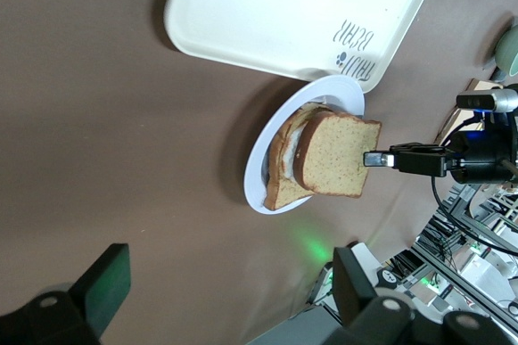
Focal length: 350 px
Operator: If this photo were flipped vertically, which side would the plate at (x=338, y=91) be on, left or right?
Robot: Right.
Operator: If you stood beside the camera facing the same way as the lens, which side is the plate at (x=338, y=91) on, right or left?
Robot: Right.
